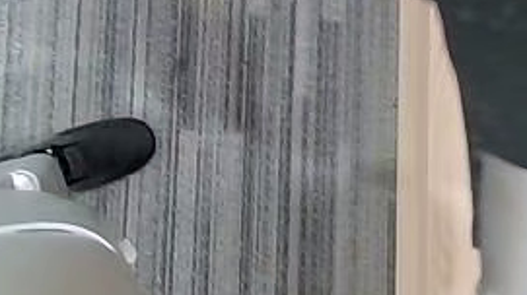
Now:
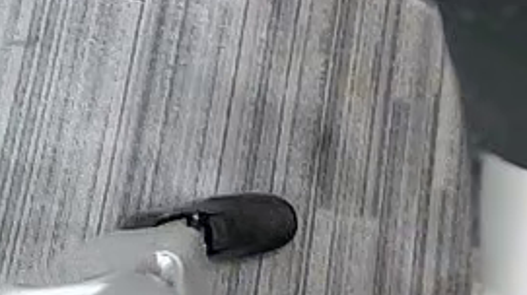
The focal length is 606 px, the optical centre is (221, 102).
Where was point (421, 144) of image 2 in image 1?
[278, 54]
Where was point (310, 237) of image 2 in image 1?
[175, 159]
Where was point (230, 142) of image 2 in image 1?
[82, 74]
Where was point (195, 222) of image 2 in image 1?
[49, 153]
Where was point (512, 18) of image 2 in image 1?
on the gripper
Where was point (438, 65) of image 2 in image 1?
out of view
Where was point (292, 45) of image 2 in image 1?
out of view
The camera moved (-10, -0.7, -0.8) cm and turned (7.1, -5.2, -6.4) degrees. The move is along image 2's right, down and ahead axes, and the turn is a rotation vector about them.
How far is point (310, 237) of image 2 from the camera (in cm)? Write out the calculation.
In image 1: (175, 159)
Lens distortion: small
Without the rotation = (175, 159) rotated by (-7.1, 5.2, 6.4) degrees = (219, 233)
Disparity in x = 219 - 310 = -91 px
Pixels from centre = 219 - 221 = -2 px
Depth = (focal length * move right - pixels from centre * move ahead) / disparity = (606 * (-10) - (-2) * (-0.8)) / (-91) = (-6060 - 1.6) / (-91) = -6061.6 / (-91) = 66.6 cm
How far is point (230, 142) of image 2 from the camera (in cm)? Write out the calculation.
In image 1: (82, 74)
Lens distortion: small
Without the rotation = (82, 74) rotated by (-7.1, 5.2, 6.4) degrees = (139, 137)
Disparity in x = 139 - 230 = -91 px
Pixels from centre = 139 - 221 = -82 px
Depth = (focal length * move right - pixels from centre * move ahead) / disparity = (606 * (-10) - (-82) * (-0.8)) / (-91) = (-6060 - 65.6) / (-91) = -6125.6 / (-91) = 67.3 cm
